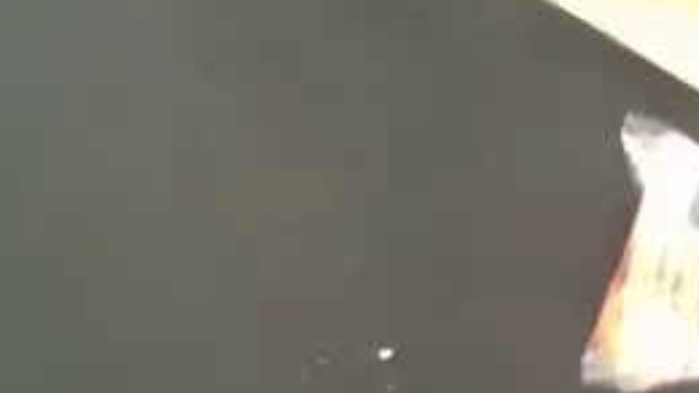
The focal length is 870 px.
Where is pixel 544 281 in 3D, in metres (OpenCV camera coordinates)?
(0.049, 0.021, 0.216)

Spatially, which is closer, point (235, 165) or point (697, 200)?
point (697, 200)

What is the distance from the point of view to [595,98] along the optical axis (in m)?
0.20

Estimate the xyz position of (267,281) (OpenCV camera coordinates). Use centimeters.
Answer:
(-1.9, 2.1, 22.3)

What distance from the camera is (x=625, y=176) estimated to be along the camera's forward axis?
20.7cm

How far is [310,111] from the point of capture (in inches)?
8.32

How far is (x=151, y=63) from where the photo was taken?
0.21 meters

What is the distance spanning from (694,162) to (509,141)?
45 millimetres

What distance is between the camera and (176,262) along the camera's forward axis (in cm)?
22.4

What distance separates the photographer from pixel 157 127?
21.6cm

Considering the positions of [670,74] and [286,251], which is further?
[286,251]

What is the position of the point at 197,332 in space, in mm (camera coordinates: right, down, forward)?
(-37, 35, 229)

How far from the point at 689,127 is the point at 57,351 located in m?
0.17

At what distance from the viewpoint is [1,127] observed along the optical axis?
219mm

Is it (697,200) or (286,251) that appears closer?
(697,200)

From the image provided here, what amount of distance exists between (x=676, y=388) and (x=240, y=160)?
126 millimetres

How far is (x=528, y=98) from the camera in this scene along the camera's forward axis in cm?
20.5

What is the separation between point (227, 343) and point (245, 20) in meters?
0.08

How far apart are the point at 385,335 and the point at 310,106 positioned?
60 millimetres

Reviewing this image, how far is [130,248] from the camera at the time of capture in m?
0.22
